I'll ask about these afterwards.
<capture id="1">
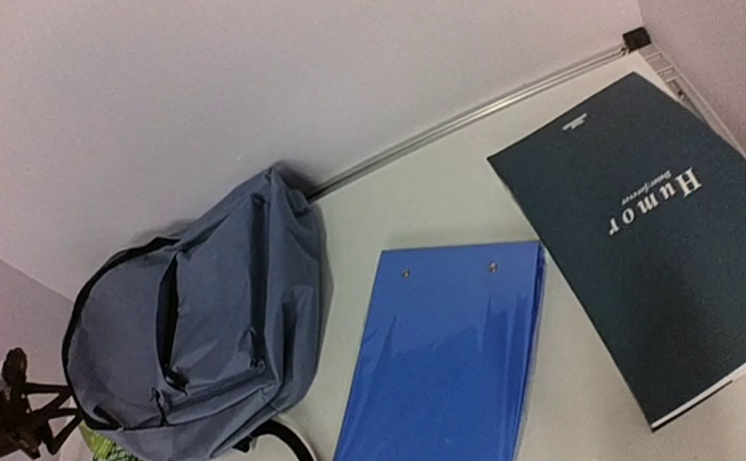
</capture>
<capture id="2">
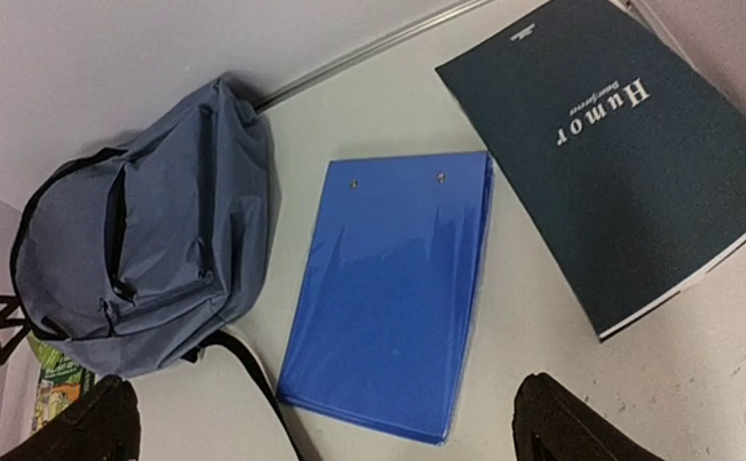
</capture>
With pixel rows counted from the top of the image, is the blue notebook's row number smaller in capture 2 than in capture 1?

yes

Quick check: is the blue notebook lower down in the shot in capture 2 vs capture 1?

no

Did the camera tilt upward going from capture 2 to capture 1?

yes

